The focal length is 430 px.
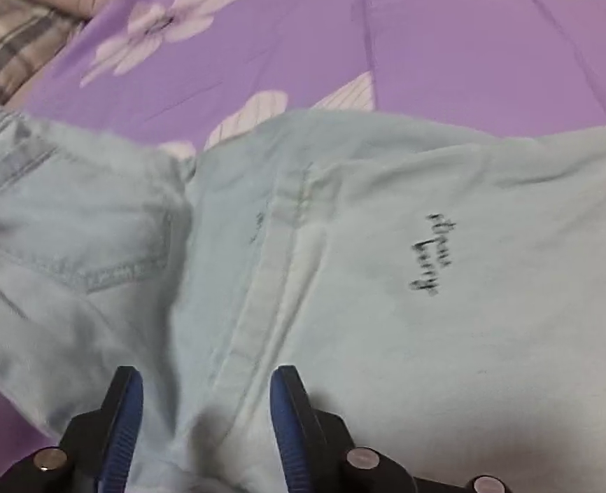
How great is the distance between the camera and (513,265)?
0.141m

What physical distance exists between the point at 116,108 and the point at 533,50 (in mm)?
374

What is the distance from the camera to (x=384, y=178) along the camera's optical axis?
0.604ft

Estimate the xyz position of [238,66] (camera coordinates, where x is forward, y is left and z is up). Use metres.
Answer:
(0.352, 0.050, 0.157)

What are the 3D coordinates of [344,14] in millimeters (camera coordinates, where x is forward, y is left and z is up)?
(355, -47, 211)

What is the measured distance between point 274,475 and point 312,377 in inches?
1.46

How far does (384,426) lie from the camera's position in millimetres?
130

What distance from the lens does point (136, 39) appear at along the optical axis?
0.523 metres

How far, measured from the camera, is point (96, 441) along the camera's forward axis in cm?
7.6

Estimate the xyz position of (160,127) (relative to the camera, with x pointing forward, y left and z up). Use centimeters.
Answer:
(32.4, 11.1, 9.8)

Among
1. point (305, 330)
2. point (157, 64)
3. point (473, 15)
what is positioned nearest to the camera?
point (305, 330)

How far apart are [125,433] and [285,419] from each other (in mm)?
39

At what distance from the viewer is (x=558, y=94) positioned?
0.213m

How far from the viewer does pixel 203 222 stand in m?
0.224

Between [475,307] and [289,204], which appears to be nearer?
[475,307]

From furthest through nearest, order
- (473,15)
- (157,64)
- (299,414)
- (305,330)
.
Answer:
(157,64) > (473,15) > (305,330) > (299,414)

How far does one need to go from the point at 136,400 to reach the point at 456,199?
0.450ft

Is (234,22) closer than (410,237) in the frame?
No

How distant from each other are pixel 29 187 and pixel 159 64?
1.082 ft

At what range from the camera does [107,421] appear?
0.274ft

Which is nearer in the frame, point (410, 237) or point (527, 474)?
point (527, 474)

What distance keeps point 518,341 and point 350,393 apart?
0.060 meters

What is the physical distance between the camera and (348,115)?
21.1cm
